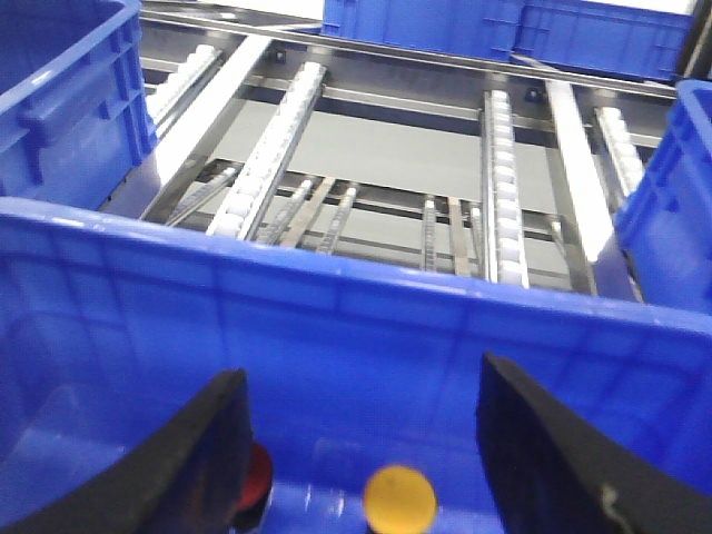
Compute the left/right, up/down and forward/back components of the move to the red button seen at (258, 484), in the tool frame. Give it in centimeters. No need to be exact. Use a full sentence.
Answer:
The gripper should go 5 centimeters left, 14 centimeters down and 13 centimeters forward.
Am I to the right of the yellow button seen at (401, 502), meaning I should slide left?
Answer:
no
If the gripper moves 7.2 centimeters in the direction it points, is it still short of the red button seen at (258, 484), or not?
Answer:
yes
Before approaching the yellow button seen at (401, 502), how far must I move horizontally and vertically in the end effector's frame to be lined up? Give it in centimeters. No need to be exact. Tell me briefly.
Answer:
It's 2 centimeters right and 15 centimeters down.
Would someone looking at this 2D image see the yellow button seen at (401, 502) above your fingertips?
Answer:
No.
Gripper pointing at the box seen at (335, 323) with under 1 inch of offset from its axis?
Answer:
no
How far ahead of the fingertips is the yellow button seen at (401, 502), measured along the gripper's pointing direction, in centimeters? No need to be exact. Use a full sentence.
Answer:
The gripper's remaining advance to be level with the yellow button seen at (401, 502) is 12 centimeters.
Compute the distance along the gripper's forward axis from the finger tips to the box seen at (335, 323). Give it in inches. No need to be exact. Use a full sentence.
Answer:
For the fingertips to be even with the box seen at (335, 323), the arm must advance 7 inches.
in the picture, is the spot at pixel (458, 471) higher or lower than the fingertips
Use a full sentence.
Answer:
The spot at pixel (458, 471) is lower in the picture.
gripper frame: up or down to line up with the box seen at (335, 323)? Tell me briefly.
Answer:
Move down.
